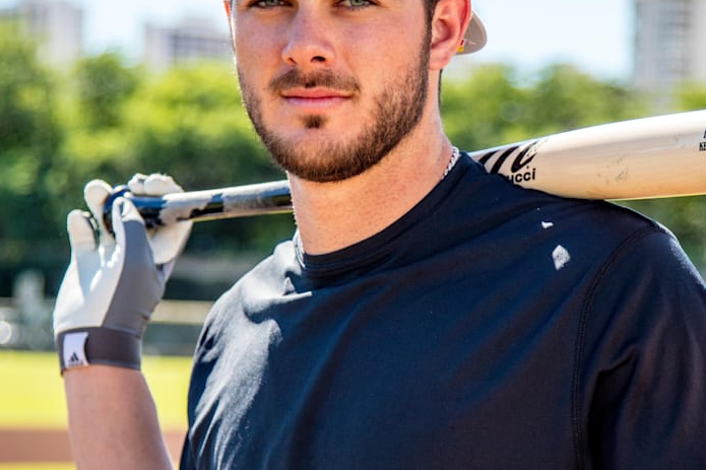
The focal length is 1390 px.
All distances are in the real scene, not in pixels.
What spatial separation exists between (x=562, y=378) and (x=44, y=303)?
47603 mm

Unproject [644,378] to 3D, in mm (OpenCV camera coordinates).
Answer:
(346, 170, 1630)

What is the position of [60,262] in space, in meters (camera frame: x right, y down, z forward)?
(-11.27, 1.08, 54.74)

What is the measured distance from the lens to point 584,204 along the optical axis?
1.88m

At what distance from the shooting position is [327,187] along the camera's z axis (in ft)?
6.39

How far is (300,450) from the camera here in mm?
1853

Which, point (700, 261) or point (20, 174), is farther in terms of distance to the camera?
point (20, 174)

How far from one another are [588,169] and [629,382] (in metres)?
0.37

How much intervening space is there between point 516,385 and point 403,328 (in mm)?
199

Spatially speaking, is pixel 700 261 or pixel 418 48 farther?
pixel 700 261

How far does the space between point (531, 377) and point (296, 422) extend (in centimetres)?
35

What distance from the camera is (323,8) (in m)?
1.92

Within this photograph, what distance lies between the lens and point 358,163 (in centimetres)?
191

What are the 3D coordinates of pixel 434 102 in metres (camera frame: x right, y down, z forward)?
(0.12, -0.19, 2.02)

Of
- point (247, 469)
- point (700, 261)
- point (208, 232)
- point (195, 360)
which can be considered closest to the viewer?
point (247, 469)

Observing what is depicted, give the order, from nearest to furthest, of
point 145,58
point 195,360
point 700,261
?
1. point 195,360
2. point 700,261
3. point 145,58

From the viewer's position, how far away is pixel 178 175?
54.7 metres

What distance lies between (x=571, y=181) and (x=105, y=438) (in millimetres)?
957

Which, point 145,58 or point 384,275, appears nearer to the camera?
point 384,275

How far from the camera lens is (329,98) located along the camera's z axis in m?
1.89

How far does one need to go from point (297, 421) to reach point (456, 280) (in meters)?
0.28

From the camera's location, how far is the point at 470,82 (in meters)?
62.1

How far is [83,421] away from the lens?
2419 mm
